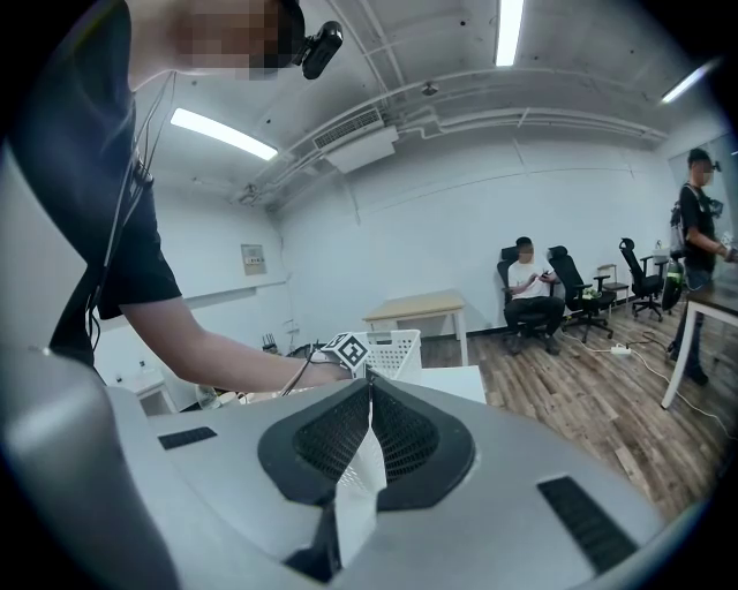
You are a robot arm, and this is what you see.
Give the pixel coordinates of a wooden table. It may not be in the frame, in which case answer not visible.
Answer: x=420, y=309
